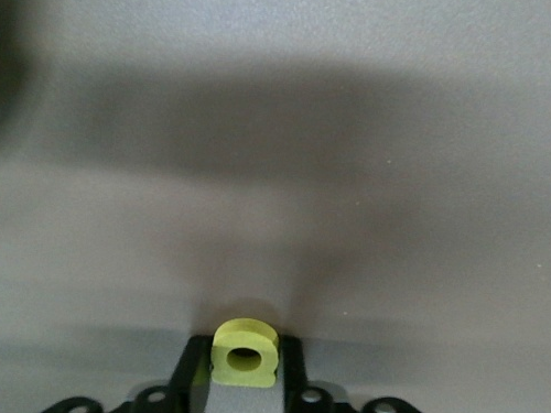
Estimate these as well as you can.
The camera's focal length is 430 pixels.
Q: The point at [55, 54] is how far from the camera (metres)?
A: 0.116 metres
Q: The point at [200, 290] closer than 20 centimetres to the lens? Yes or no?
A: yes
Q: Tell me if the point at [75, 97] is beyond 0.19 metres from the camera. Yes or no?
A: no
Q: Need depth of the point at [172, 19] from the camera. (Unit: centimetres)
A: 11.4 centimetres
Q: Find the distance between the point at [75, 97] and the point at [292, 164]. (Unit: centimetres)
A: 6.6 centimetres
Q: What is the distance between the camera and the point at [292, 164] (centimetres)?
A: 13.0 centimetres
